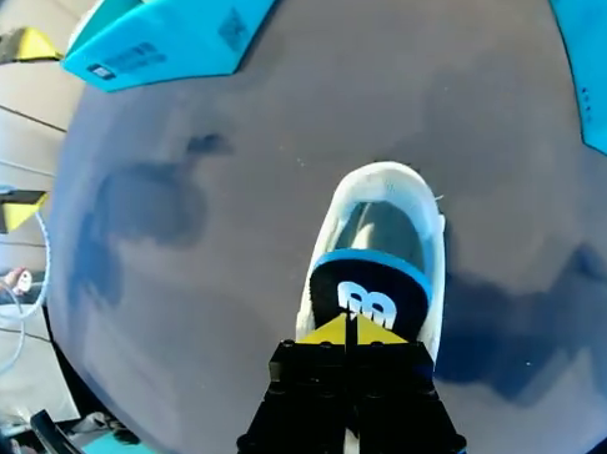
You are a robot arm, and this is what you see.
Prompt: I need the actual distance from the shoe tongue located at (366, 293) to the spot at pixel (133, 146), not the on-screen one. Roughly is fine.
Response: My estimate is 38 centimeters.

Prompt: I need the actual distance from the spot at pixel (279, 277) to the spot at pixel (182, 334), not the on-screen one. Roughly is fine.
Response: My estimate is 15 centimeters.

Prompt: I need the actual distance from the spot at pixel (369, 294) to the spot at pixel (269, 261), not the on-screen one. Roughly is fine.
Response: My estimate is 14 centimeters.

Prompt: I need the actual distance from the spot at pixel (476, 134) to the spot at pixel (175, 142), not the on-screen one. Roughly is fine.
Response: My estimate is 33 centimeters.

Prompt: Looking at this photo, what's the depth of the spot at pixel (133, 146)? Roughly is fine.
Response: Roughly 32 centimeters from the viewpoint.

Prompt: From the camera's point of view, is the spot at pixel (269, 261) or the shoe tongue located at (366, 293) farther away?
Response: It's the spot at pixel (269, 261).

